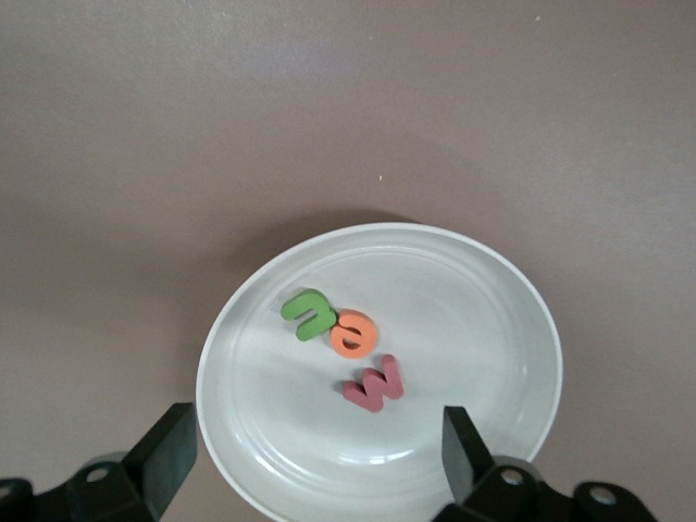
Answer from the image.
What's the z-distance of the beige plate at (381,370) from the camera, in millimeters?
The depth is 247mm.

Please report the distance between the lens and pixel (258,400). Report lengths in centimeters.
It's 24.3cm away.

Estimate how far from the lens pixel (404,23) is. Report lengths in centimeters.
I'd say 19.6cm.

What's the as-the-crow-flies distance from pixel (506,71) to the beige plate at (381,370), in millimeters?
They're about 173mm apart.

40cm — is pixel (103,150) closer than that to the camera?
Yes.

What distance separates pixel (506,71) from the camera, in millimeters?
Close to 206mm.

